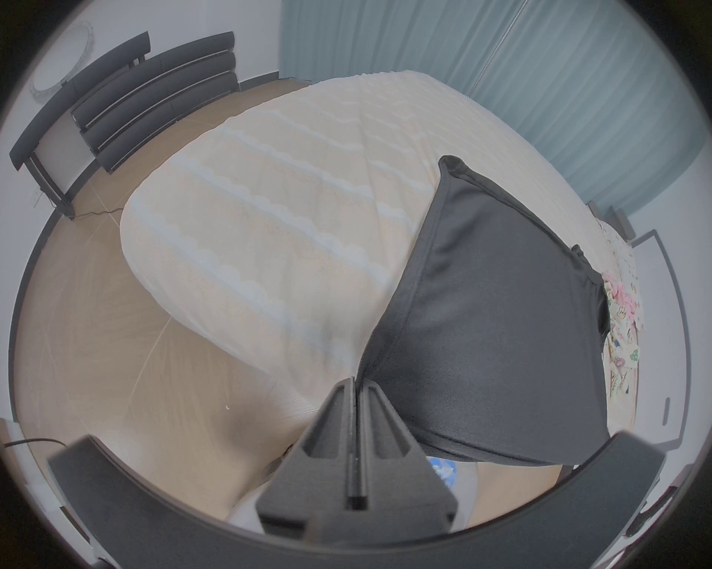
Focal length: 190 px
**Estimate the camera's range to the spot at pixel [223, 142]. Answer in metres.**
About 0.191 meters.

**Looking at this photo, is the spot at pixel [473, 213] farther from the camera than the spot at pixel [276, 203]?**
Yep.

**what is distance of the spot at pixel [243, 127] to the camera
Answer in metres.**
About 0.209 meters.

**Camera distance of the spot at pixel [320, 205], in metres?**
About 0.189 meters.

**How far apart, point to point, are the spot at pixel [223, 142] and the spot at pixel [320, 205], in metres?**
About 0.180 meters.

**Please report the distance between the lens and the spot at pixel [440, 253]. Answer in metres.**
About 0.185 meters.

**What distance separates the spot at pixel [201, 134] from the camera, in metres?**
About 0.189 meters.

